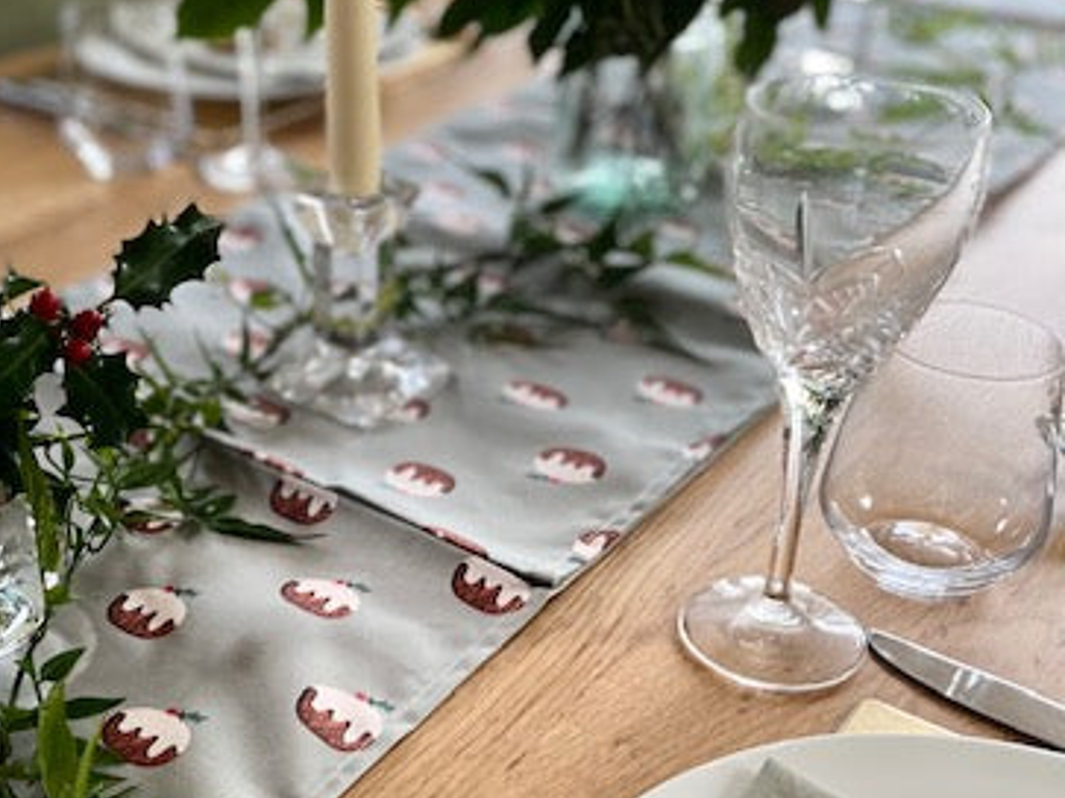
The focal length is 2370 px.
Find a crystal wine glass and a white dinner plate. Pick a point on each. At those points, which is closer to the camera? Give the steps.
Crystal wine glass: at (831, 315), depth ~ 79.1 cm
White dinner plate: at (224, 63), depth ~ 137.2 cm
Comparison: 79.1 < 137.2
Closer to the camera: crystal wine glass
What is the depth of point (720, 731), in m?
0.805
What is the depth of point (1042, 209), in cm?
118.0
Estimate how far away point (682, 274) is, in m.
1.106
